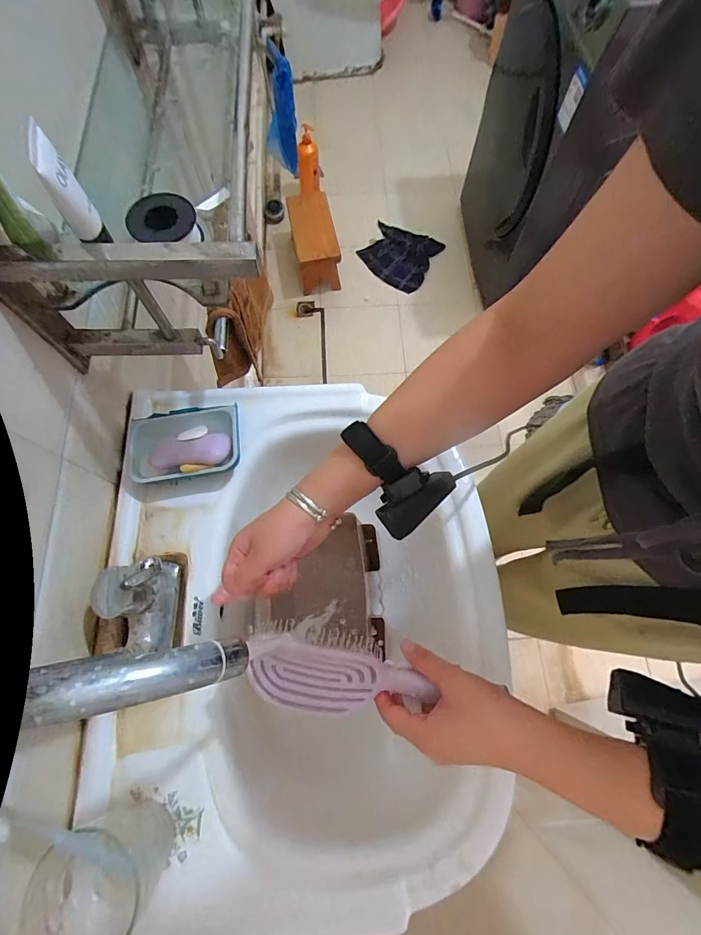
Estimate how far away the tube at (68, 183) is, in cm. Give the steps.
Edges: (28, 119), (111, 243)
Real size: about 12.1 cm
Size in pixels = sqrt((111 - 28)^2 + (243 - 119)^2) = 149 px
Focal length: about 400 px
Distance = focal length * real size / size in pixels = 400 * 12.1 / 149 = 32.5 cm
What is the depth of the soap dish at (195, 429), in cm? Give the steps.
Edges: (126, 452), (239, 436)
Real size: about 14.4 cm
Size in pixels = sqrt((239 - 126)^2 + (452 - 436)^2) = 114 px
Distance = focal length * real size / size in pixels = 400 * 14.4 / 114 = 50.5 cm
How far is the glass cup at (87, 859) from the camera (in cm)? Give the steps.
Edges: (21, 829), (175, 829)
Real size: about 13.6 cm
Size in pixels = 175 - 21 = 154 px
Distance = focal length * real size / size in pixels = 400 * 13.6 / 154 = 35.3 cm
